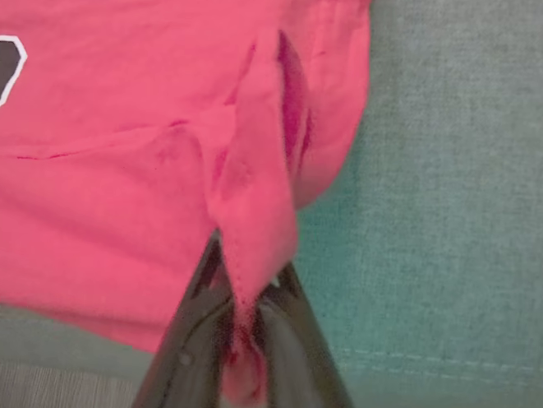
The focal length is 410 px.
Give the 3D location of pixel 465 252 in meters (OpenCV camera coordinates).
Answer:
(0.070, 0.018, 0.152)

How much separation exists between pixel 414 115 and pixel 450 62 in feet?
0.079

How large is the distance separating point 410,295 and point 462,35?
0.100 meters

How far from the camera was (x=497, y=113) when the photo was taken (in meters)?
0.153

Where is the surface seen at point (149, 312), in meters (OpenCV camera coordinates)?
(-0.042, 0.038, 0.138)

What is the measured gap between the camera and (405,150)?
157mm

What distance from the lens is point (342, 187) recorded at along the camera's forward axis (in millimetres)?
160

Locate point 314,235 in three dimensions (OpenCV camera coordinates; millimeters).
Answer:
(16, 12, 161)

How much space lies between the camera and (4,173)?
0.160 m

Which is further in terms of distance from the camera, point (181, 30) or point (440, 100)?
point (181, 30)

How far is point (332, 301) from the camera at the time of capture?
6.33 inches

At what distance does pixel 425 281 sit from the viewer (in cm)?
15.5

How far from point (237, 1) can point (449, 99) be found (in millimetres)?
100

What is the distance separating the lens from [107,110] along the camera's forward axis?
0.558 feet

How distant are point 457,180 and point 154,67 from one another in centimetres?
13.2

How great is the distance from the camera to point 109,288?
144mm

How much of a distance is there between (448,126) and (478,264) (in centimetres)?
5.1

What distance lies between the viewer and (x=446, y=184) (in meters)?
0.154

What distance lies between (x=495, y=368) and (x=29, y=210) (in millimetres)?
189

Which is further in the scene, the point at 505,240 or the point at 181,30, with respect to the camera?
the point at 181,30

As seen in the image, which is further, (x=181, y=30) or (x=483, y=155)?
(x=181, y=30)
